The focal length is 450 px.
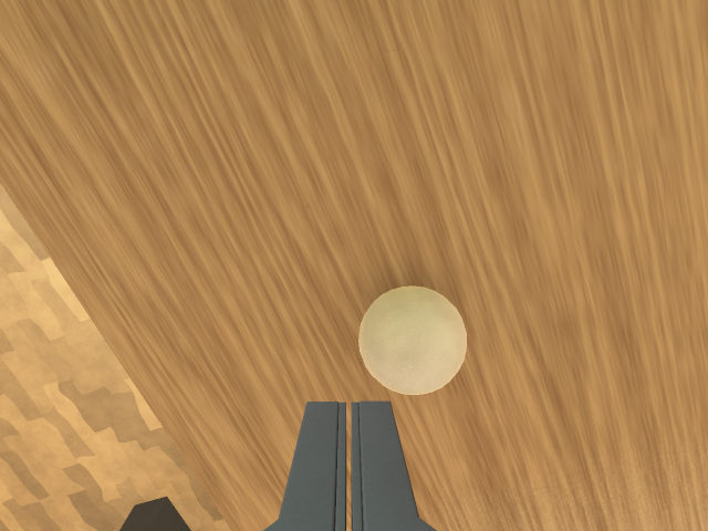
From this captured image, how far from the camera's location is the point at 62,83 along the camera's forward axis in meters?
0.27

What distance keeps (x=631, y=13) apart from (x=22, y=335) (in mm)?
1520

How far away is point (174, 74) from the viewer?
0.867ft

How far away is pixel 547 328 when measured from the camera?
30.9 cm

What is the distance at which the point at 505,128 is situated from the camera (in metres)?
0.26

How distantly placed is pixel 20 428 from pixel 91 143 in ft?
4.97

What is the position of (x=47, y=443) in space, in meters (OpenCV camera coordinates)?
(-0.956, 0.553, 1.398)

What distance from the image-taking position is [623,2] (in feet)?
0.78

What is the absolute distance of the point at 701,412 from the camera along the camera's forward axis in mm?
326

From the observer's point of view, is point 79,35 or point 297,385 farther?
point 297,385

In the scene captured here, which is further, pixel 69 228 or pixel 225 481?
pixel 225 481

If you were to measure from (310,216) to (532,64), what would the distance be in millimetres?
156

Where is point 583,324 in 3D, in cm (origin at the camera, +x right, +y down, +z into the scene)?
(15.7, 4.0, 30.7)

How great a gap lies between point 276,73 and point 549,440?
1.063ft

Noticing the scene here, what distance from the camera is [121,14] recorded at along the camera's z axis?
25.4cm

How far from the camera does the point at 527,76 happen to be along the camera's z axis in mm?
254

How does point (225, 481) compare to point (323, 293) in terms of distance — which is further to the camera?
point (225, 481)
